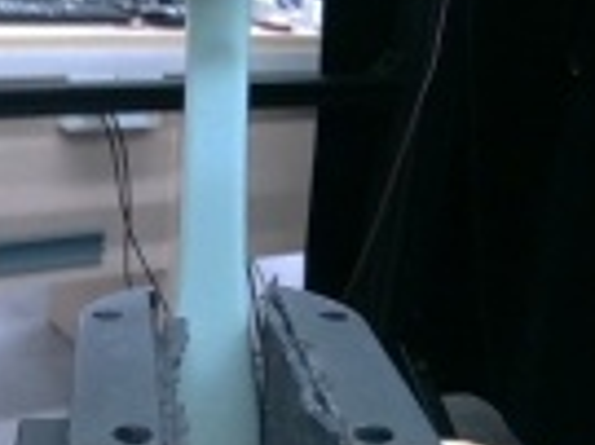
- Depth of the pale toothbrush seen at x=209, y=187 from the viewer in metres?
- 0.11 m
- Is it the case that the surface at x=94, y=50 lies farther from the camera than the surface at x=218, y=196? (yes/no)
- yes
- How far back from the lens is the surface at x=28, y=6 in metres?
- 1.69 m
